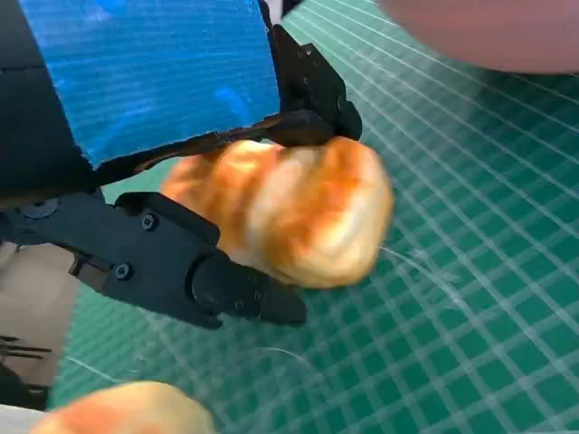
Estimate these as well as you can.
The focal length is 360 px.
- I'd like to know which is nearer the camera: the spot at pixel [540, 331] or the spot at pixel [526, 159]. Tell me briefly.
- Pretty sure it's the spot at pixel [540, 331].
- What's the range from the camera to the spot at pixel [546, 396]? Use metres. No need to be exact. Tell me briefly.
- Approximately 0.09 metres.
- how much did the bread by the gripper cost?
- can't tell from the photo
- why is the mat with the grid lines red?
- it's not red, it's green
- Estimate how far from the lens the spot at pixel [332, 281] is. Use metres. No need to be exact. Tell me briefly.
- 0.13 metres from the camera.
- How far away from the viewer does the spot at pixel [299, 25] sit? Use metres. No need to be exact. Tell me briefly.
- Looks like 0.33 metres.
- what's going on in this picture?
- a black gripper with blue tape on it is at a golden-brown bread roll over a green gridded mat, with another bread-like item at the bottom and a blurry pink object at the top right.
